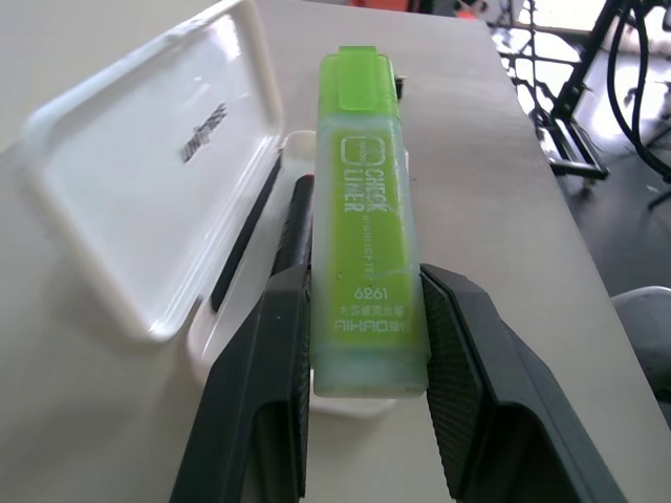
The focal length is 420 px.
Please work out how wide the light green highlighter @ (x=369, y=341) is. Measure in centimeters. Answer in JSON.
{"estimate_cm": 2.3}
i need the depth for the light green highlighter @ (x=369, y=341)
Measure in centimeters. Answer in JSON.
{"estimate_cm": 8.1}
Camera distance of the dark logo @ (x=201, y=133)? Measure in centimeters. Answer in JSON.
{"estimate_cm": 19.0}
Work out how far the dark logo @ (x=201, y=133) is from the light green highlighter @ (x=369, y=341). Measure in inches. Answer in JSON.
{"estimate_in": 5.8}
